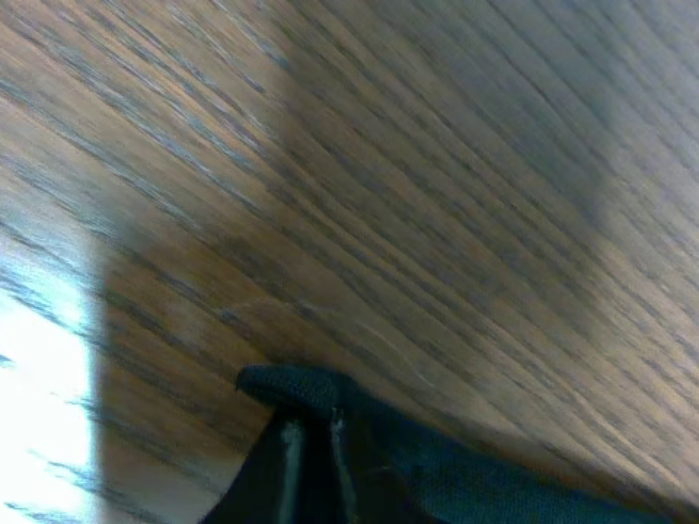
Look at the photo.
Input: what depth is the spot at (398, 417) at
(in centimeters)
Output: 10.5
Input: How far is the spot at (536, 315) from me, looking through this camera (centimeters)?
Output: 11.3
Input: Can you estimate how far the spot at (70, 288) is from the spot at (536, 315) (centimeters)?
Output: 9.9
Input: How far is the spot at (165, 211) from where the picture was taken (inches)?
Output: 3.3
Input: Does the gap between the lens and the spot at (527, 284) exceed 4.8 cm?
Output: Yes
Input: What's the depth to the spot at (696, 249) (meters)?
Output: 0.125
